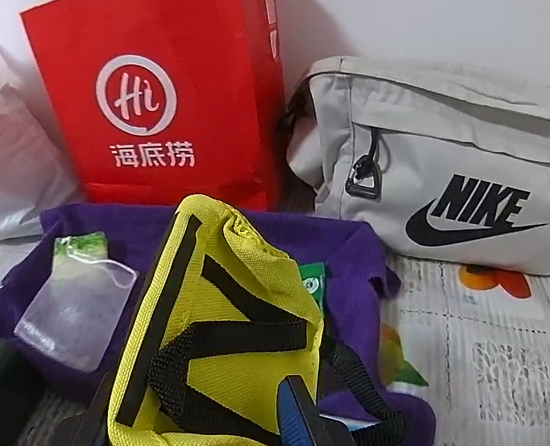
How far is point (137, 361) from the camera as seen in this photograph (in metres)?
0.09

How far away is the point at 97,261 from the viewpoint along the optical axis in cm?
34.4

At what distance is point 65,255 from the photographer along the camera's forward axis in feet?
1.18

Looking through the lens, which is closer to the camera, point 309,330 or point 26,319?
point 309,330

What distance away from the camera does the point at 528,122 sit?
12.19 inches

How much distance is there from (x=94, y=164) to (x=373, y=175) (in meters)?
0.30

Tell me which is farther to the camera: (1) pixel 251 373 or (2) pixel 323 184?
(2) pixel 323 184

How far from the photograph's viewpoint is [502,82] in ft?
1.12

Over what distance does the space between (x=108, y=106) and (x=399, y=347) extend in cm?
34.9

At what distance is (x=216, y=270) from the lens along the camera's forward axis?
0.14 metres

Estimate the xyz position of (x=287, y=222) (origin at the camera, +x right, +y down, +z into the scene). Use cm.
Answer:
(1.3, -0.1, 38.5)

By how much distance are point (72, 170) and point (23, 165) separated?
0.232ft

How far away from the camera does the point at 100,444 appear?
0.07 meters

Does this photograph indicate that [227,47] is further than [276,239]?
No

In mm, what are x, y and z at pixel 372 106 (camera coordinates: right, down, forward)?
(88, -104, 337)

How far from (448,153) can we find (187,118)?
0.24m

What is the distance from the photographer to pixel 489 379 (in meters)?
0.27
